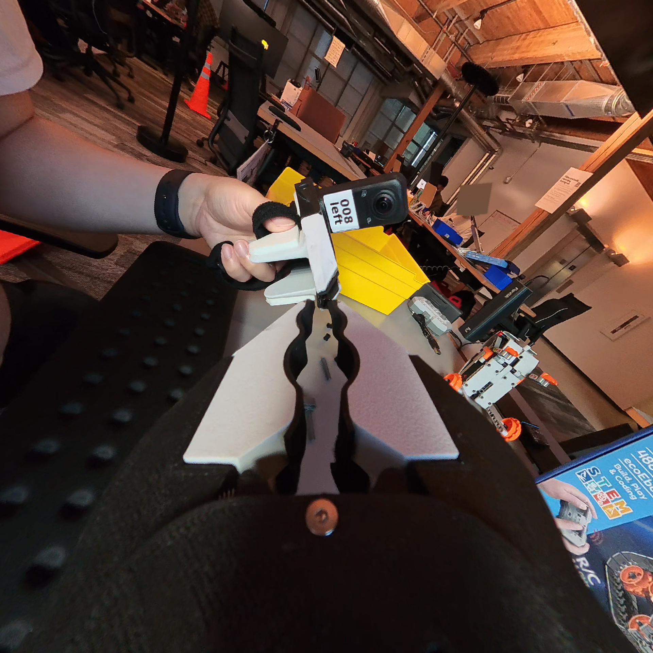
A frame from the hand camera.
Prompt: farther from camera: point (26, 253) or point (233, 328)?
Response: point (26, 253)

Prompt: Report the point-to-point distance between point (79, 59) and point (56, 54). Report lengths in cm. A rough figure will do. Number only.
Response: 16

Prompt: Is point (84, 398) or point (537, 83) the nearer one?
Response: point (84, 398)

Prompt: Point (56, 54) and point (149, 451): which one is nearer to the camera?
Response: point (149, 451)

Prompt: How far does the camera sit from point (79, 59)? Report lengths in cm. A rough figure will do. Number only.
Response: 235

